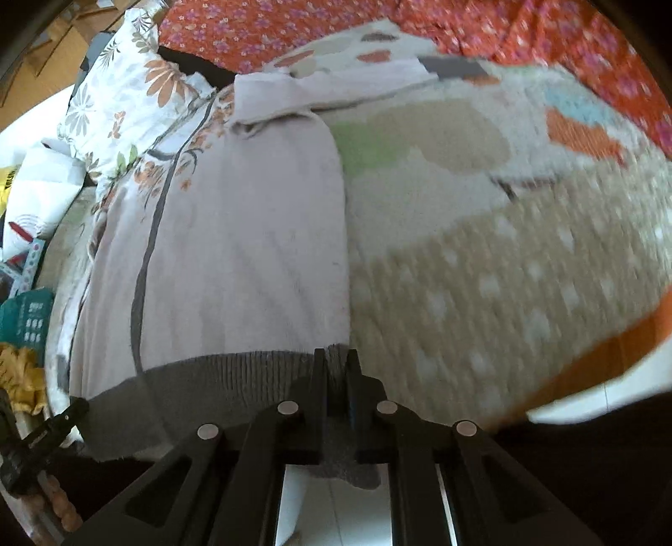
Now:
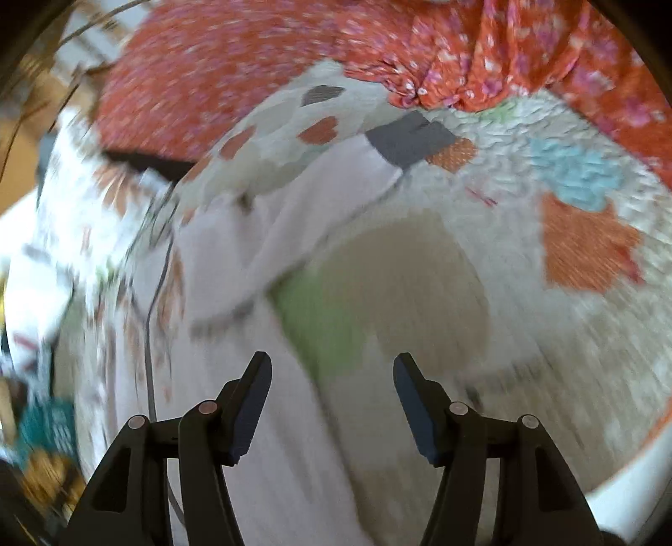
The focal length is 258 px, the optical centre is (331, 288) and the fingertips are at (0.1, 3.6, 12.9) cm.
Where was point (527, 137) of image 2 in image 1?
[541, 86]
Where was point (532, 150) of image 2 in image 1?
[544, 92]
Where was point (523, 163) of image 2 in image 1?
[535, 95]
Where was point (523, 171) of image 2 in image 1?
[535, 98]
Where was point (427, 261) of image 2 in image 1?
[459, 118]
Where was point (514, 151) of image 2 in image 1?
[530, 89]
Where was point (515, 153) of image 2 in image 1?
[531, 90]
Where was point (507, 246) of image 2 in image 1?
[521, 123]
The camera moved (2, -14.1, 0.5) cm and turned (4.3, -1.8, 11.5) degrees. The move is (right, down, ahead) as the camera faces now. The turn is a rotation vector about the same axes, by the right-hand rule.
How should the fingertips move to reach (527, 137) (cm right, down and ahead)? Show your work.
Match in image 1: (541, 86)
Lens distortion: too large to triangulate
Depth ≈ 16.4 cm
Right of the camera ≈ 19.1 cm
Down from the camera ≈ -14.7 cm
Offset = (right, down, depth) - fingertips = (19.1, -14.7, 16.4) - (0.1, 3.6, 12.9) = (19.0, -18.3, 3.5) cm
If I closed now, would that point be between the fingertips? no
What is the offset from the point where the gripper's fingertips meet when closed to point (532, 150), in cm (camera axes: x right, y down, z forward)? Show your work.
Match in image 1: (544, 92)
Lens distortion: too large to triangulate
Depth ≈ 15.8 cm
Right of the camera ≈ 18.6 cm
Down from the camera ≈ -12.7 cm
Offset = (right, down, depth) - fingertips = (18.6, -12.7, 15.8) - (0.1, 3.6, 12.9) = (18.5, -16.3, 2.9) cm
If I closed now, would that point be between the fingertips? no
